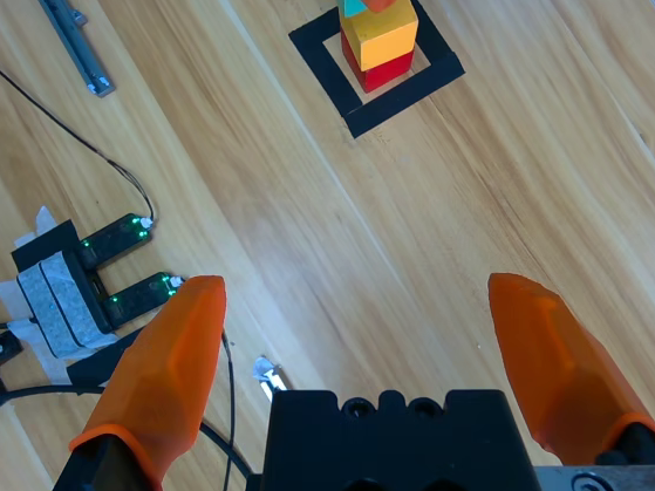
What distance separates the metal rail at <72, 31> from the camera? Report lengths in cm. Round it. 37
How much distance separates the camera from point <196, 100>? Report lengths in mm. 376
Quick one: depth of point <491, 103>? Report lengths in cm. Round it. 36
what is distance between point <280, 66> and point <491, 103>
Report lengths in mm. 170
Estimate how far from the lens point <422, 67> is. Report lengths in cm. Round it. 37
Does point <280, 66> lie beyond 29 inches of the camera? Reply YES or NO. NO
